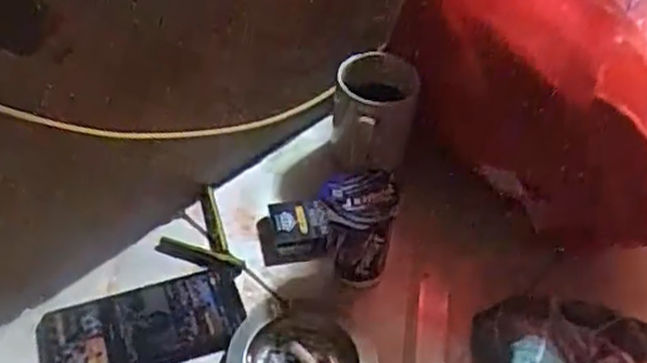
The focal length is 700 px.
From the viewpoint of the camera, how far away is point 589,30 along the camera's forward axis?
0.589 m

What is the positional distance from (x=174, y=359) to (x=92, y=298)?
9.4 centimetres

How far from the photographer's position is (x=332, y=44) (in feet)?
2.052

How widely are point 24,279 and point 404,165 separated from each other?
36.8 cm

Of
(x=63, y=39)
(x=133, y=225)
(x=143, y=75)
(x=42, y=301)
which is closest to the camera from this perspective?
(x=63, y=39)

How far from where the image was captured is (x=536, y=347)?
20.76 inches

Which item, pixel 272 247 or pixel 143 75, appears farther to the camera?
pixel 272 247

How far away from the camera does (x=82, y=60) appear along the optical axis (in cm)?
46.0

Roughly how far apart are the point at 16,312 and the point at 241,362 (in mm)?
198

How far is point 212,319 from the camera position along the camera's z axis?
1.961 ft

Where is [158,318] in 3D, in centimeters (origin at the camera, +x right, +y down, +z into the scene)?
(-14.0, 11.7, 59.3)

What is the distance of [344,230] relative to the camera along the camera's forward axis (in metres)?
0.592

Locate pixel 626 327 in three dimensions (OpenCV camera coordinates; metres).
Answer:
(0.253, 0.122, 0.593)

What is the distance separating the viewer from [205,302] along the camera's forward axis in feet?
1.990

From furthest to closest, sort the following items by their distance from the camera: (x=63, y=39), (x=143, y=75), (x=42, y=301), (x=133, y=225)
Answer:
(x=133, y=225), (x=42, y=301), (x=143, y=75), (x=63, y=39)

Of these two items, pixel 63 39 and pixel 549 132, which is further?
pixel 549 132

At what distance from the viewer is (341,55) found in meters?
0.652

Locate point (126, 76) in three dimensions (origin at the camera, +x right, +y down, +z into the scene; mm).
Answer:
(-140, -74, 494)

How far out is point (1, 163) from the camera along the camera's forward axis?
1.609 feet

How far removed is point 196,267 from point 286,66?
7.93 inches

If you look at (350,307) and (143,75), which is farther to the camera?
(350,307)

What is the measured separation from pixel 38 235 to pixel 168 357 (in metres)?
0.149

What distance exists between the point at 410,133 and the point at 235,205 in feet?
0.609
